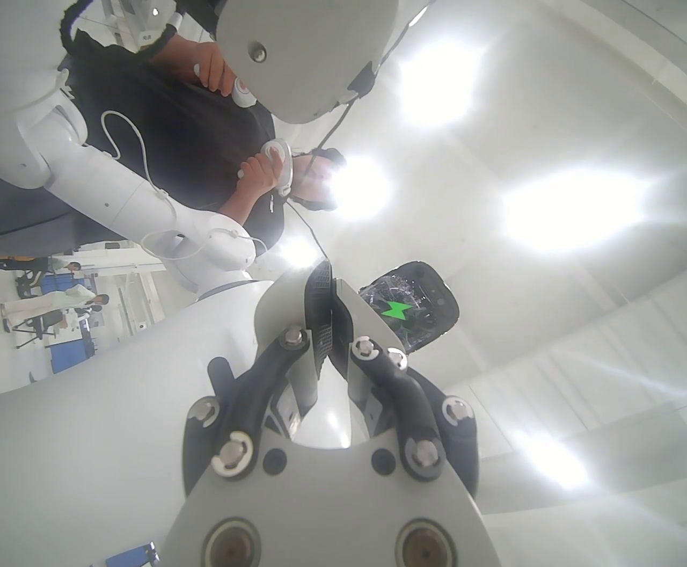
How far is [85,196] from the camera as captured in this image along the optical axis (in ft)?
1.108

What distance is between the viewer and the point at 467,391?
2.961 meters

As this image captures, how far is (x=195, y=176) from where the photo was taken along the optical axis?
706 millimetres

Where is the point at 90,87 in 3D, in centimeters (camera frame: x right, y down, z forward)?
(-63.1, -50.7, 59.8)

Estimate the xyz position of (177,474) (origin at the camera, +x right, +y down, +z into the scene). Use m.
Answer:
(-0.144, 0.176, 0.225)

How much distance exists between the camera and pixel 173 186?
27.96 inches

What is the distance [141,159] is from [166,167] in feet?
0.193

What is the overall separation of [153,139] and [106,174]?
16.59 inches

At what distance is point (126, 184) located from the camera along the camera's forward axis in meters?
0.360

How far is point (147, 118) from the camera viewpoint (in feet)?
2.108

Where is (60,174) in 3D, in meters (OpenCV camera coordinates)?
(-0.361, -0.144, 0.311)

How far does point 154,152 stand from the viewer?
66.7cm

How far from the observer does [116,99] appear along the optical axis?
611 mm

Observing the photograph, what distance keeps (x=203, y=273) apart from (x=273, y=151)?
47.8 cm

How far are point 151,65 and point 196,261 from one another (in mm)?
649

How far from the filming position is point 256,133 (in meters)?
0.778

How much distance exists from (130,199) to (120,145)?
429mm

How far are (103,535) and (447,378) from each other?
12.069 ft
